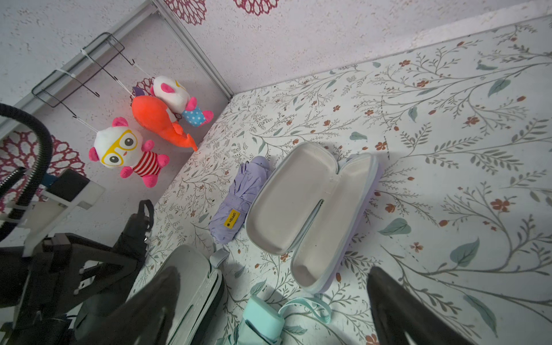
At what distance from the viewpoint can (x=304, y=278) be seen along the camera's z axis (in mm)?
240

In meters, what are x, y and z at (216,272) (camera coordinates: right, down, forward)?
(-0.093, 0.157, 0.316)

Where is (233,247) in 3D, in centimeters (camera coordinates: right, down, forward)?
(-7.3, 13.6, 35.7)

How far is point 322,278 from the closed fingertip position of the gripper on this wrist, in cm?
12.4

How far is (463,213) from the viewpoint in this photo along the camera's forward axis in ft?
0.686

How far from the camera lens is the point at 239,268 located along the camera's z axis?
1.067 ft

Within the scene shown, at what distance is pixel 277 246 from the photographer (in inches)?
11.84

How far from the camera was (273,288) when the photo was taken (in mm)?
275

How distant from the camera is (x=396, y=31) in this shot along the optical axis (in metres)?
0.414

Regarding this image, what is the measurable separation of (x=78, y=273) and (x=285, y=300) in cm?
24.1

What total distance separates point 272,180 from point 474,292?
25.1 centimetres

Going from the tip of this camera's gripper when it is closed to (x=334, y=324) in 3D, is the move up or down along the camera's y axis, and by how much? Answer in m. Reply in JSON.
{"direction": "down", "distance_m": 0.112}

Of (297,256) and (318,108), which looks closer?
(297,256)

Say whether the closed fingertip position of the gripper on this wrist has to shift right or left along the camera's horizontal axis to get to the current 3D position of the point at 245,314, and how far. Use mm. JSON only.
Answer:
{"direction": "left", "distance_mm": 37}

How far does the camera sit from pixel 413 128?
0.965ft

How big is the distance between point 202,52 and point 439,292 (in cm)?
90.2

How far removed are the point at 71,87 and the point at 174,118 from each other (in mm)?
254

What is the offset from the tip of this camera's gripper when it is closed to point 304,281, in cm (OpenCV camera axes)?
(3.7, 7.6, 13.8)

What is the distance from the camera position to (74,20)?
1.739 ft

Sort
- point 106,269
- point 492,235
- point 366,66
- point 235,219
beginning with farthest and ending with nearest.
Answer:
point 366,66 > point 235,219 > point 106,269 > point 492,235

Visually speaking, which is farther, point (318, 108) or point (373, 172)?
point (318, 108)

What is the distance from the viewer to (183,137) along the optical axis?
676 millimetres

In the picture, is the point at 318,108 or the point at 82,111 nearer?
the point at 318,108

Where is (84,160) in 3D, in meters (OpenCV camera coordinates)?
(-0.564, -0.023, 0.573)

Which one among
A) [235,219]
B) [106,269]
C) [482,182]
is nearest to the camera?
[482,182]

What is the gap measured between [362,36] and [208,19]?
0.479 meters

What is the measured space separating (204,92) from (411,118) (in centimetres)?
73.9
